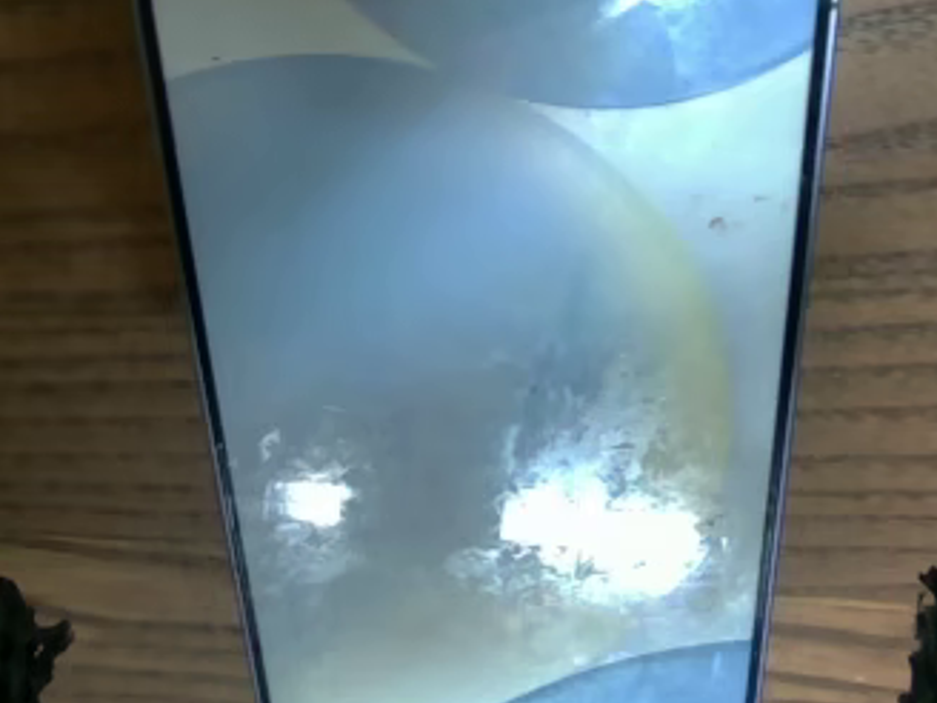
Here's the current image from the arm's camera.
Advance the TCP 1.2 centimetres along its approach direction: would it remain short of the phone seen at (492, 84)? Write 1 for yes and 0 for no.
1
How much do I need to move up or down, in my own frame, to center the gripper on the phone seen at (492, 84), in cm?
up 5
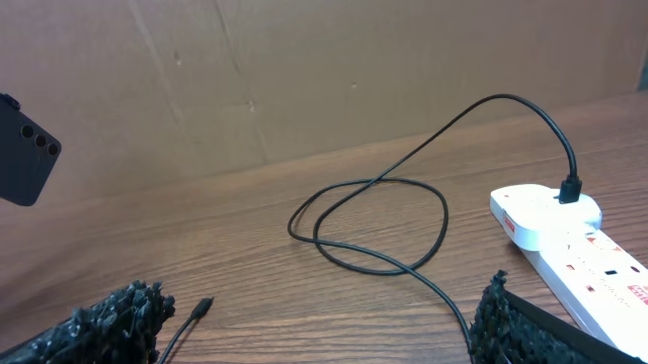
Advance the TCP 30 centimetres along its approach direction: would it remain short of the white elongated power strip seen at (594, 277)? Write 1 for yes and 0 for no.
0
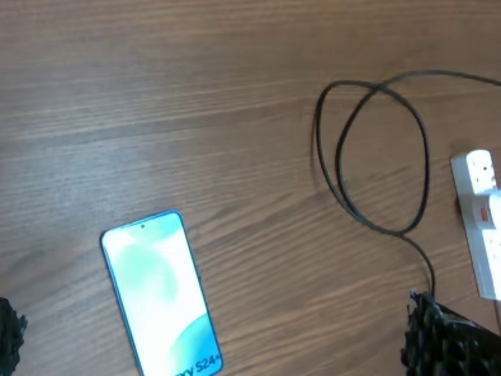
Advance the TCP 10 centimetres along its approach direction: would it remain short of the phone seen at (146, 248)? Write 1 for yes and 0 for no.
1
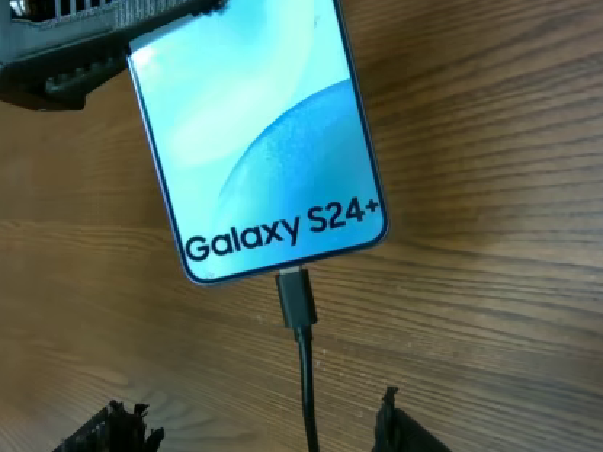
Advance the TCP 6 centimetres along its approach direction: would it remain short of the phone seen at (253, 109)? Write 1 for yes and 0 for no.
1
